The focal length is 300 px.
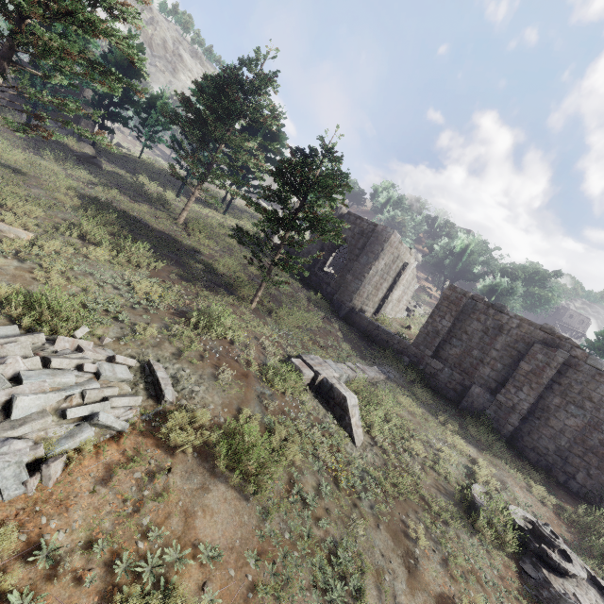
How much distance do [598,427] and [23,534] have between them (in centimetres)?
1907

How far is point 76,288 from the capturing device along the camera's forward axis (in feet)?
27.5

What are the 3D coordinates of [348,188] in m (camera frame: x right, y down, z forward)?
(1.85, -4.51, 11.98)

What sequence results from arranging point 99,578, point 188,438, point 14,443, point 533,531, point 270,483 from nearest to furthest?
point 99,578 < point 14,443 < point 188,438 < point 270,483 < point 533,531

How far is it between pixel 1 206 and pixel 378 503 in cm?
1461

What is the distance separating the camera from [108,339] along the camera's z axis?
7.36m

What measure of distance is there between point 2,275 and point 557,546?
16.4 metres

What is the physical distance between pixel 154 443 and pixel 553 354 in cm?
1698

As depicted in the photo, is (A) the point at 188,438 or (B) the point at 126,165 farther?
(B) the point at 126,165

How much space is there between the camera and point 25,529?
3.88m

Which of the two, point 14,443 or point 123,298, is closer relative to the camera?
point 14,443

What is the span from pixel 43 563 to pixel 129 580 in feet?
3.43

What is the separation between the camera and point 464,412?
16.0 metres

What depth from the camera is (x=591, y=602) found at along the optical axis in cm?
777

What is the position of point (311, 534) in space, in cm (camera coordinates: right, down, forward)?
(19, 456, 593)

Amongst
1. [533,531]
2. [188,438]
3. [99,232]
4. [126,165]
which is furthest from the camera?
[126,165]

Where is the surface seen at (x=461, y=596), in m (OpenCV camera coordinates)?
(3.46, 6.42, 6.57)

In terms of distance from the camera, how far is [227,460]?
6.21m

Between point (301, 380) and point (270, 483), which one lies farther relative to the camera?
point (301, 380)

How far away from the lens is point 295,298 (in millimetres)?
18312

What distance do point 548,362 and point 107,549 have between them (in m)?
17.6

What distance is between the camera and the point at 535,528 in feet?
29.5

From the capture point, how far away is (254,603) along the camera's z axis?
4.48m
